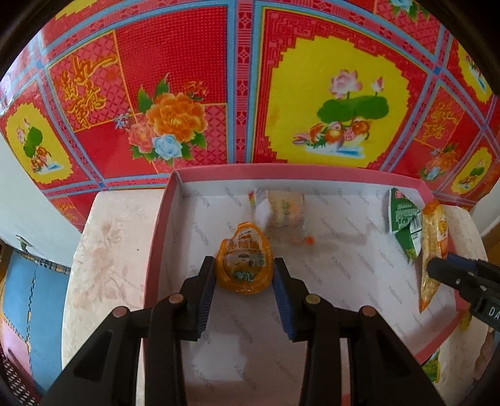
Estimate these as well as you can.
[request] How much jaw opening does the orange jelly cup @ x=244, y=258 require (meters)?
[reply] 0.036 m
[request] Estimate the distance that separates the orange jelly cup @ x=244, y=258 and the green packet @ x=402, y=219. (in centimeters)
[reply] 14.9 cm
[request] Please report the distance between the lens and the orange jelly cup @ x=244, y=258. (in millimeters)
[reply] 113 mm
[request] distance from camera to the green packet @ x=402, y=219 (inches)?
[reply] 5.1 in
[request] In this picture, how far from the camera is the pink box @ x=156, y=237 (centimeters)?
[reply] 10.9 cm
